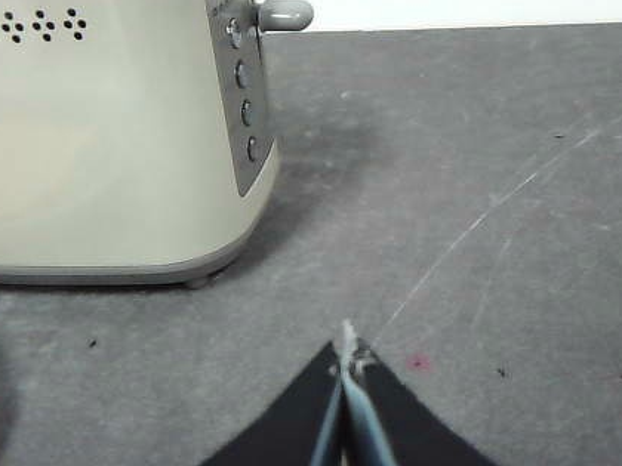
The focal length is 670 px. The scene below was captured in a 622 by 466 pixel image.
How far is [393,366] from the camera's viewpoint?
0.306 meters

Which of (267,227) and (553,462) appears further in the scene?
(267,227)

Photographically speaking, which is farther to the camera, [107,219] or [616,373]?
[107,219]

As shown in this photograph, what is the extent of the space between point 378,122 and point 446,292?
22.2 centimetres

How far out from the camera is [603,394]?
0.279 m

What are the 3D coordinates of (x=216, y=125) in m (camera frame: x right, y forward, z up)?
(-0.046, 0.327, 0.053)

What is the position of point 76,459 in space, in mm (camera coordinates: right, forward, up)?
(-95, 279, -92)

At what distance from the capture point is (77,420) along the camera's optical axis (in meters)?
0.296

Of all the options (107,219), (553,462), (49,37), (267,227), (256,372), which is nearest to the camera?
(553,462)

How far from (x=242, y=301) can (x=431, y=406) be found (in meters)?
0.120

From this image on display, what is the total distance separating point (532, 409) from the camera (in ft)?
0.906

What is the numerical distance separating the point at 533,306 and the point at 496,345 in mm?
35

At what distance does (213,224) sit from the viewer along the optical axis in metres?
0.347

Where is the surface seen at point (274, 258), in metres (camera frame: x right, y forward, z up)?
(-0.021, 0.386, -0.015)

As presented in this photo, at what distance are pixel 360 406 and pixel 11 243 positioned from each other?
0.296 meters

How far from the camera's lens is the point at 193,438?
0.926 ft

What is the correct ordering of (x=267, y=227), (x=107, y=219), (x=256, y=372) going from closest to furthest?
(x=256, y=372) < (x=107, y=219) < (x=267, y=227)

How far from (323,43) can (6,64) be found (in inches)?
18.23

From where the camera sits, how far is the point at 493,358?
30.2 centimetres

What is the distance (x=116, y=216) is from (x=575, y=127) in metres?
0.340

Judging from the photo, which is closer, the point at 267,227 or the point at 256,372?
the point at 256,372

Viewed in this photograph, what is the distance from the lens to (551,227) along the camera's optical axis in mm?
385

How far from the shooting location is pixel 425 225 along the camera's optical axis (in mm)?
399
